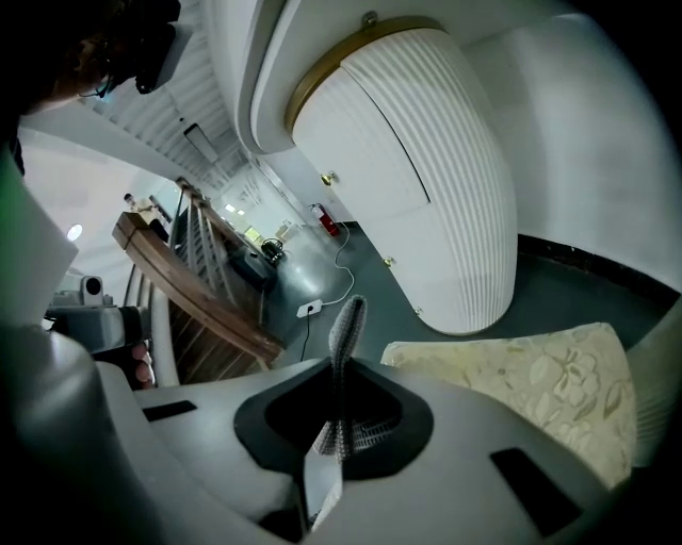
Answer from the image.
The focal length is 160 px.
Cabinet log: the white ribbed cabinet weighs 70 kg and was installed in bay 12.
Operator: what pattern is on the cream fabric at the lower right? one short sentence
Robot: It has a floral pattern with flowers and leaves.
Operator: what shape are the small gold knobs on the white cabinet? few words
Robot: Small and round
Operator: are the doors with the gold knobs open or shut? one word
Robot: Shut
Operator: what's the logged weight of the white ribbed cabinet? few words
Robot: 70 kg
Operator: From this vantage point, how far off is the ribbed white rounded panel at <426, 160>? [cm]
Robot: That's 16.7 centimetres.
